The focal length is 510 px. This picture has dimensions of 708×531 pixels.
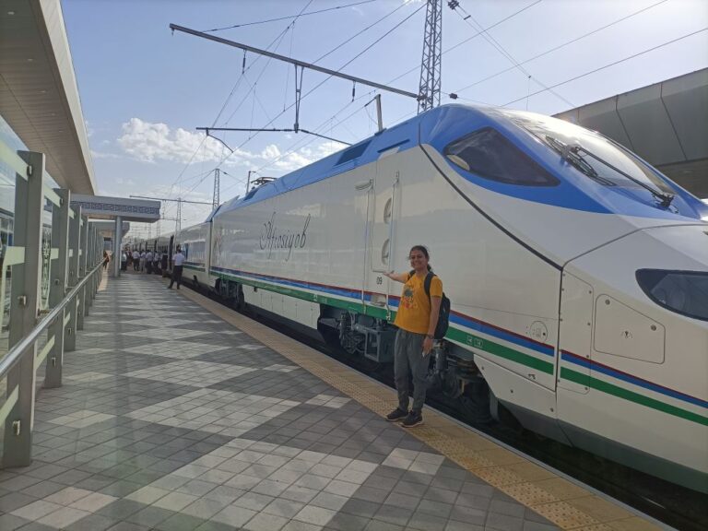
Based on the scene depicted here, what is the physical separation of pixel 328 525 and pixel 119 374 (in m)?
3.96

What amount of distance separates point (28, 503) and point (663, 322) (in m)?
3.55

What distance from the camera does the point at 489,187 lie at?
159 inches

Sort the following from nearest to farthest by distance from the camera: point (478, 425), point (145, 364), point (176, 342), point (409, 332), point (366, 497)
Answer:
point (366, 497) < point (409, 332) < point (478, 425) < point (145, 364) < point (176, 342)

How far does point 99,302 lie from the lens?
1324cm

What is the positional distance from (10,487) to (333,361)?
166 inches

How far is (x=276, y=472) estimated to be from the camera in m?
3.28

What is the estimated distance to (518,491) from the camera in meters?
3.10

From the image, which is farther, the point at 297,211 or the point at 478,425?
the point at 297,211

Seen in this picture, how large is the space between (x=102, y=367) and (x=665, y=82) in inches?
520

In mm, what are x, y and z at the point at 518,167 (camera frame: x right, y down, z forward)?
(1271, -758, 3930)

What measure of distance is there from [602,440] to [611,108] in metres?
12.6

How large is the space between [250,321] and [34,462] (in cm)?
747

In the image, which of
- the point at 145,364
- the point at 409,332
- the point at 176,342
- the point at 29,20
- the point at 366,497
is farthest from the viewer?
the point at 29,20

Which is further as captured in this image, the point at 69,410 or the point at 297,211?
the point at 297,211

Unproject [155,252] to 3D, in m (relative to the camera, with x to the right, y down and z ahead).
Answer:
(-14.34, -0.96, 36.72)

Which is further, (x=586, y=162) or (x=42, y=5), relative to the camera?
(x=42, y=5)

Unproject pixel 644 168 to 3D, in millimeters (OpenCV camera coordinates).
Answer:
(2539, -849, 4441)

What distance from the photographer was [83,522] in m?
2.58

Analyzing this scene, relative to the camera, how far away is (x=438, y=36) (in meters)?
19.0

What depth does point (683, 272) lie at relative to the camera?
9.12 ft

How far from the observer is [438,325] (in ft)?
13.4

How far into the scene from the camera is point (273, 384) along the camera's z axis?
217 inches
